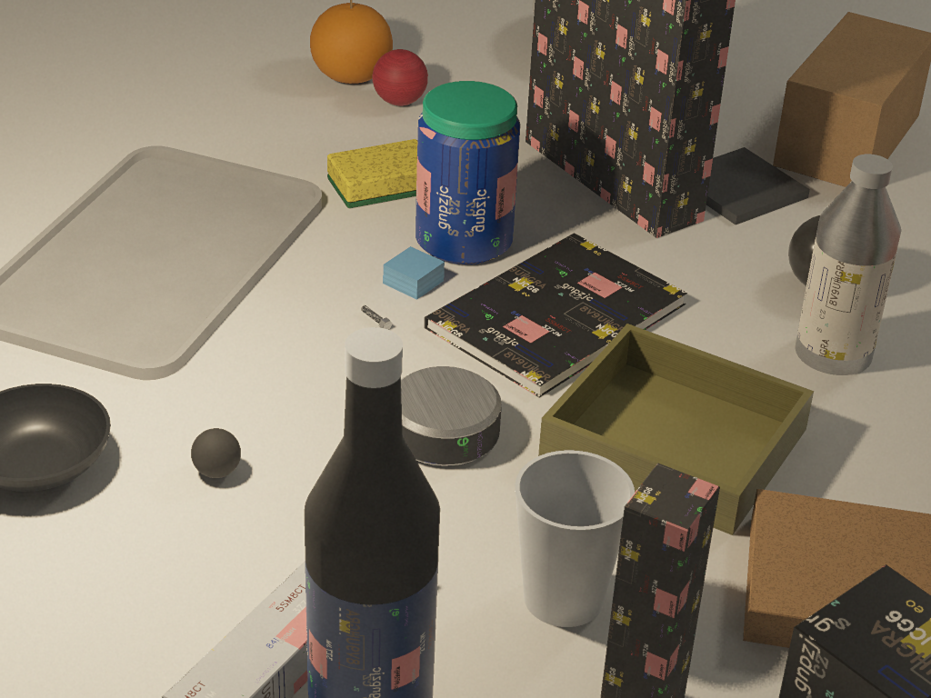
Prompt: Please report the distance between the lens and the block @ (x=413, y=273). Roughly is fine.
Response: 1.4 m

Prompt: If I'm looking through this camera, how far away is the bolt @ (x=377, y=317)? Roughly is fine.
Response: 1.4 m

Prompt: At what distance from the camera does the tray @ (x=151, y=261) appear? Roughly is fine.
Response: 1.5 m

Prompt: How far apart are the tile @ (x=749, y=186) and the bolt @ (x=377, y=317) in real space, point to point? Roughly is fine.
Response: 0.4 m

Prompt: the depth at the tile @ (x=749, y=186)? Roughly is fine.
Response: 1.6 m

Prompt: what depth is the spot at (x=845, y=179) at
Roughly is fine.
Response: 1.6 m

